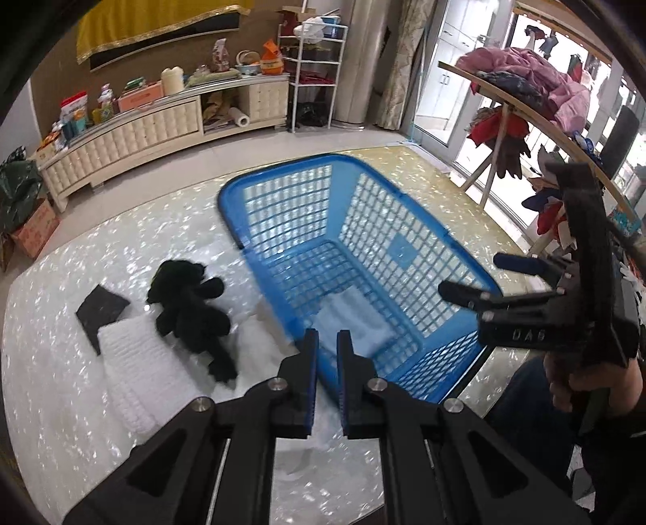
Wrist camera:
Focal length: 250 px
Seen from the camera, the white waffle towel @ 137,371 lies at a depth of one hundred seventy-five millimetres.
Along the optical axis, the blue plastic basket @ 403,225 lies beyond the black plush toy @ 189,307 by thirty-four millimetres.
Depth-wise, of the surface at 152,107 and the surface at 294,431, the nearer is the surface at 294,431.
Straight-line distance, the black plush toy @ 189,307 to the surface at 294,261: one hundred fifty-three millimetres.
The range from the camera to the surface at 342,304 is two hundred ninety-one millimetres.
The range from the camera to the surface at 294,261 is three hundred thirty-two millimetres.
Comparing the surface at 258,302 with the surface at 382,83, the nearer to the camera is the surface at 258,302.
